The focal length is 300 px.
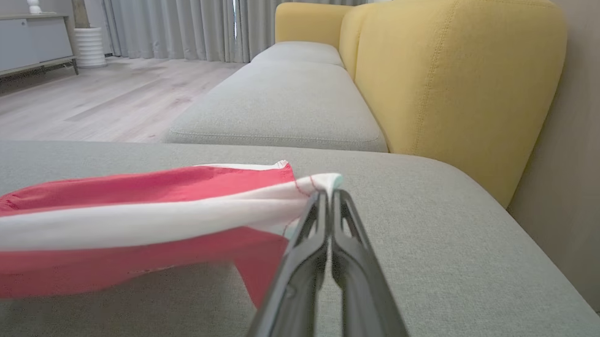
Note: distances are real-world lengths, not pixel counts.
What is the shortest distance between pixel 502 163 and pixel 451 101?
212mm

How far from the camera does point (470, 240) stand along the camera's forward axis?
1.112 feet

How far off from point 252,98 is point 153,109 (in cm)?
136.7

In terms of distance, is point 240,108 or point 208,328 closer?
point 208,328

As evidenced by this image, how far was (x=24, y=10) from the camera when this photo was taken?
8.623 ft

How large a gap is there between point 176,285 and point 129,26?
422.3 cm

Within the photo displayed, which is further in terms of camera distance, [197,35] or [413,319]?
[197,35]

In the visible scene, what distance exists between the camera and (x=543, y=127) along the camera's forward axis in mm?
649

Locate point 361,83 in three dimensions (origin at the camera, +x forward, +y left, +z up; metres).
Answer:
(1.381, -0.282, 0.395)

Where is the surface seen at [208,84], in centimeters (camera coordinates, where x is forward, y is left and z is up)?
(262.2, 75.9, 70.3)

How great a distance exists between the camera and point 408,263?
11.84 inches

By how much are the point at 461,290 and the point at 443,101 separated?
45.6cm

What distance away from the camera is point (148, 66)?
325.7 cm

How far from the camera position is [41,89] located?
2352 millimetres

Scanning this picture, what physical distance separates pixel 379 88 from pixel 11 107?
89.19 inches

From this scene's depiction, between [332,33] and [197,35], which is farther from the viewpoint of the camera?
[197,35]

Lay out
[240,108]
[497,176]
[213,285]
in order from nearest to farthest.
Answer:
1. [213,285]
2. [497,176]
3. [240,108]

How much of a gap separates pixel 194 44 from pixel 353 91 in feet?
10.567

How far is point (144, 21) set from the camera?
3.622 meters

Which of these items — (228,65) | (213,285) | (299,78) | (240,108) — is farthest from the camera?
(228,65)

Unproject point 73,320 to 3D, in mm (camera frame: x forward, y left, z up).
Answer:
(247, 180, -121)

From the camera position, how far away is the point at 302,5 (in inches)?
106.41

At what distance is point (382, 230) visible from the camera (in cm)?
34.3
